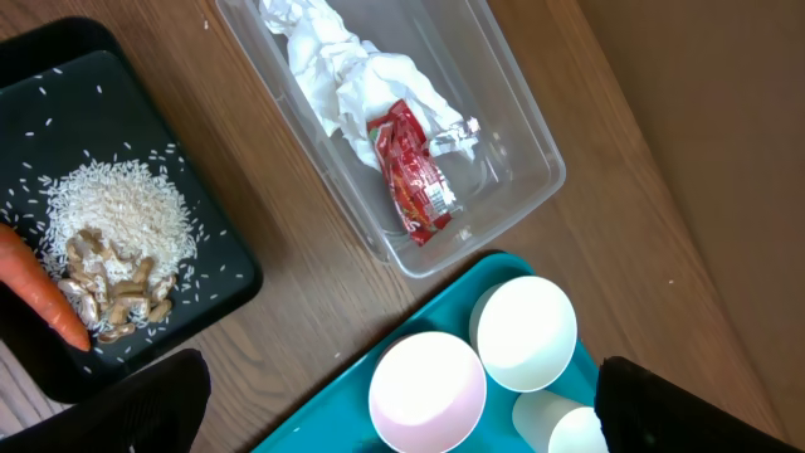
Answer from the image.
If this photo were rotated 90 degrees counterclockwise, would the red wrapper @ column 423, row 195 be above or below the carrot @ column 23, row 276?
Above
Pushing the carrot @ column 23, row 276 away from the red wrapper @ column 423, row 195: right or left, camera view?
Left
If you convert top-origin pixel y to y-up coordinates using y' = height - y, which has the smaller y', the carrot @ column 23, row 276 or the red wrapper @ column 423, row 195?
The carrot
